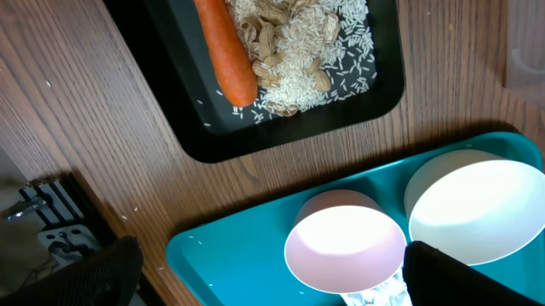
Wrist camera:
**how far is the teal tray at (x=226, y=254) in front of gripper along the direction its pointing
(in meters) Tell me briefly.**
The teal tray at (x=226, y=254) is 0.186m ahead.

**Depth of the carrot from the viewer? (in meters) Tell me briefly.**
0.215m.

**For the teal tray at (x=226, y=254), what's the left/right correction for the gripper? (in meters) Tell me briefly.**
Best guess: 0.060m left.

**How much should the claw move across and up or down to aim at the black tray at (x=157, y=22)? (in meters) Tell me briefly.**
Approximately 0.095m left and 0.070m up.

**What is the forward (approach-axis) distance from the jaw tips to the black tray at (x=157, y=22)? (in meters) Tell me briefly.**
0.180m or so.

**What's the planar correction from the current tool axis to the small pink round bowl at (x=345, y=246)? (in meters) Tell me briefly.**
It's 0.085m right and 0.168m down in the gripper's frame.

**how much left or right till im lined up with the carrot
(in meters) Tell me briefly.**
Probably 0.032m left.

